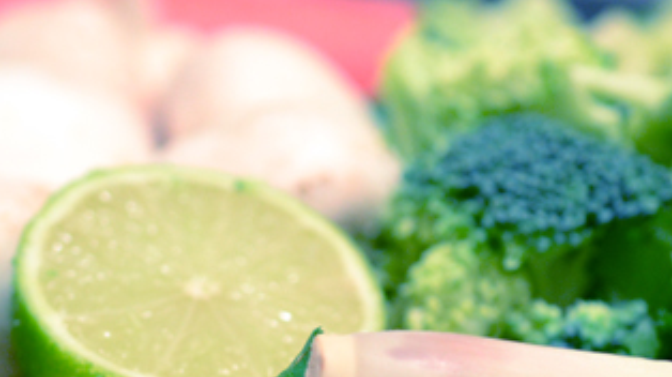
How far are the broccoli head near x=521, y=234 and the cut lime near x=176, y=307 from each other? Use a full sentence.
The actual distance between the broccoli head near x=521, y=234 and the cut lime near x=176, y=307 is close to 5.0cm.
